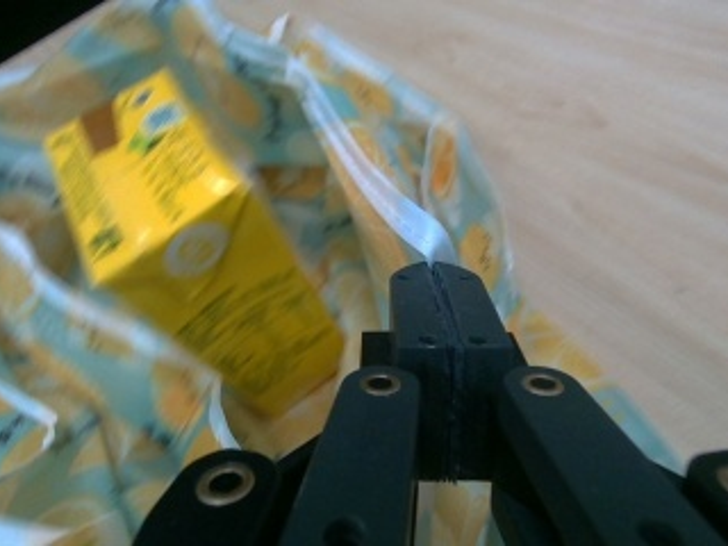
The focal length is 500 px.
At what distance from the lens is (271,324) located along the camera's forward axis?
15.2 cm

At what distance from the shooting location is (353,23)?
1.087ft

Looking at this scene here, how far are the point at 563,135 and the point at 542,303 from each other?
95 mm

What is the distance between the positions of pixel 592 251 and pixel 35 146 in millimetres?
235

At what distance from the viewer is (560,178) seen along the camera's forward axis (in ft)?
0.739

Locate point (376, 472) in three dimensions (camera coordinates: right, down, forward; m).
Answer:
(0.001, 0.022, 0.055)

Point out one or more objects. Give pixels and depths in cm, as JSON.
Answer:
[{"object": "carton", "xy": [180, 249], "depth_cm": 11.4}]

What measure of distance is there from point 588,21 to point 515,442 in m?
0.295

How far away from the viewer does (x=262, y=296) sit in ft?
0.465

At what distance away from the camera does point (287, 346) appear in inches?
6.45

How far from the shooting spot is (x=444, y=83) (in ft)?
0.915

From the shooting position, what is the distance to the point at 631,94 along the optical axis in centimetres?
24.3

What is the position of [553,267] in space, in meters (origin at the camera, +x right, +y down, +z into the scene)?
(0.079, -0.002, 0.202)

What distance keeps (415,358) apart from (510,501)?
0.026 meters

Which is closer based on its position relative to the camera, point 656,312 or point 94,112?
point 94,112

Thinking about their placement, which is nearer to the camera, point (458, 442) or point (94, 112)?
point (458, 442)

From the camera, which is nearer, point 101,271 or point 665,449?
point 101,271

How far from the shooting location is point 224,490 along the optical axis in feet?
0.191
